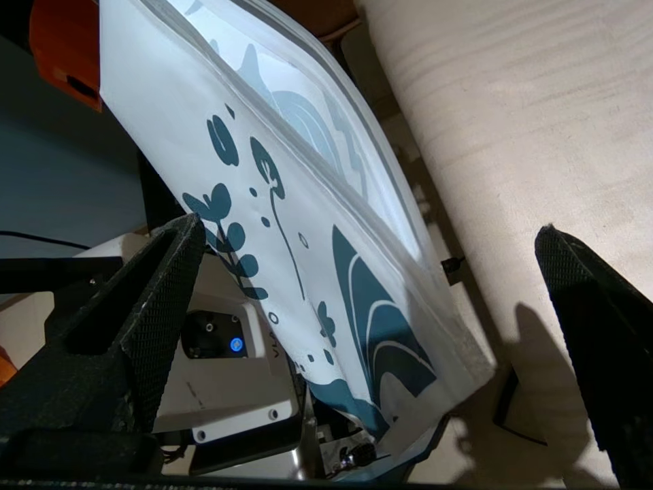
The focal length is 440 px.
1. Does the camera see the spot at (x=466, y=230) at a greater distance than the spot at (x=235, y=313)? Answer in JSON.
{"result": false}
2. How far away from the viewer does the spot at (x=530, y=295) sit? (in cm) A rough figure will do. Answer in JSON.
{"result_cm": 25}
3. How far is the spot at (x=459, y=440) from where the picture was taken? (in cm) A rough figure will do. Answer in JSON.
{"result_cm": 93}
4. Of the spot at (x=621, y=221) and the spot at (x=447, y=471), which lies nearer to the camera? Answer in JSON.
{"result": "spot at (x=621, y=221)"}
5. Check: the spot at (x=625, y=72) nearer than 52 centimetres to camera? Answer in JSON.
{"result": true}
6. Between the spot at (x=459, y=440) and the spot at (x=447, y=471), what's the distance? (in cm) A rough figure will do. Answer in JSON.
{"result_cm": 7}
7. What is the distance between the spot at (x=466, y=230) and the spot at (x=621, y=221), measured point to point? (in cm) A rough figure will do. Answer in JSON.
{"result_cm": 9}
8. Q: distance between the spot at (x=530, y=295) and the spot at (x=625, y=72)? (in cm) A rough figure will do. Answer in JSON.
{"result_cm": 14}
